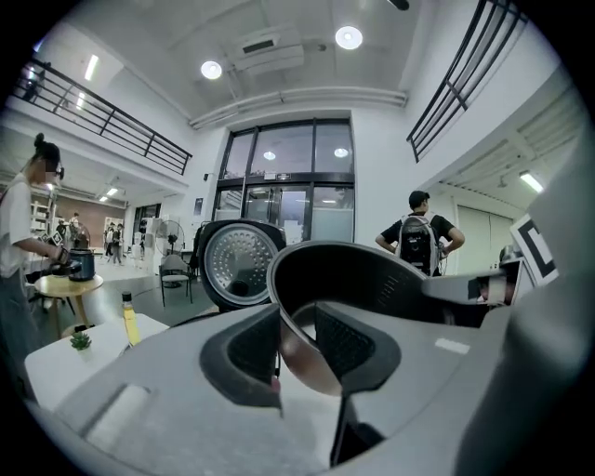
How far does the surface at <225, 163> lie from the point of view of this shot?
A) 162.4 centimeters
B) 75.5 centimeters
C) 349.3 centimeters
C
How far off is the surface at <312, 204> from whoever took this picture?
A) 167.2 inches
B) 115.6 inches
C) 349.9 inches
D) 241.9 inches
B
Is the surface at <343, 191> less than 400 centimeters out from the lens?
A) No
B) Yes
B
